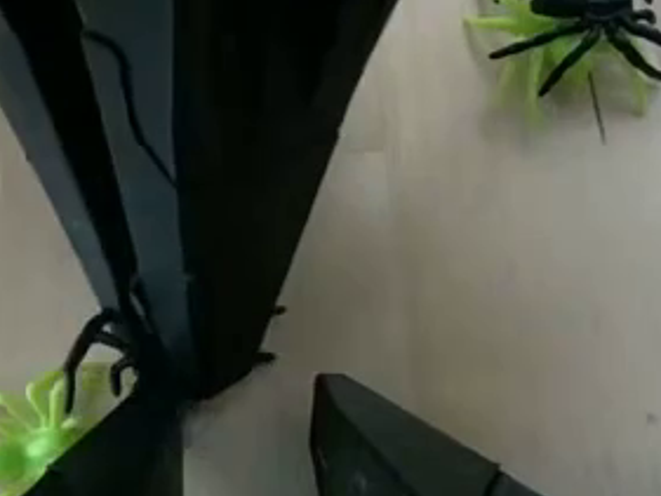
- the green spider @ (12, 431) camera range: 0.108 m
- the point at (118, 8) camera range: 0.074 m
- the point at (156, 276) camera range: 0.094 m
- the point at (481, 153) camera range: 0.131 m
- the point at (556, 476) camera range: 0.108 m
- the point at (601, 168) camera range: 0.130 m
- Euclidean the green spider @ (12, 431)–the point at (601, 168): 0.100 m
